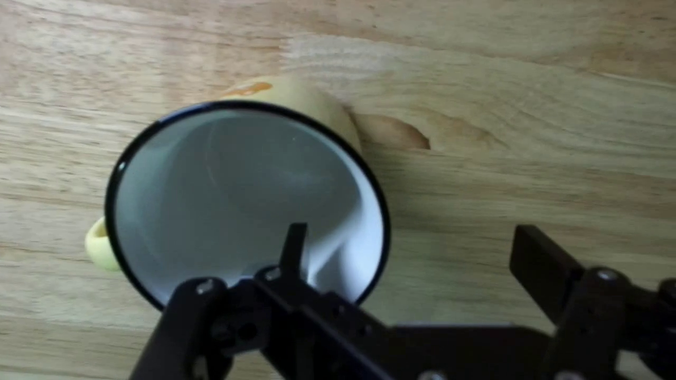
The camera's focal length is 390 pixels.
Input: what is distance of the tabletop at x=491, y=180 to the camera
Answer in millimeters. Use a full sentence.
Output: The image puts the tabletop at x=491, y=180 at a depth of 220mm.
Input: what is distance of the point at x=456, y=348 to the camera
Answer in millimeters. Use a full sentence.
Output: The image puts the point at x=456, y=348 at a depth of 88mm.
Input: what is distance of the point at x=164, y=303 to the camera
Answer in millimeters. Use a full sentence.
Output: The image puts the point at x=164, y=303 at a depth of 141mm.
Input: what is distance of the mug at x=237, y=184 to the camera
Answer in millimeters. Use a full sentence.
Output: The image puts the mug at x=237, y=184 at a depth of 207mm.
Input: what is distance of the point at x=93, y=192 to the camera
Answer in millimeters. Use a full sentence.
Output: The image puts the point at x=93, y=192 at a depth of 221mm.
Input: what is distance of the point at x=390, y=15 to the camera
Answer in millimeters. Use a full sentence.
Output: The image puts the point at x=390, y=15 at a depth of 182mm.
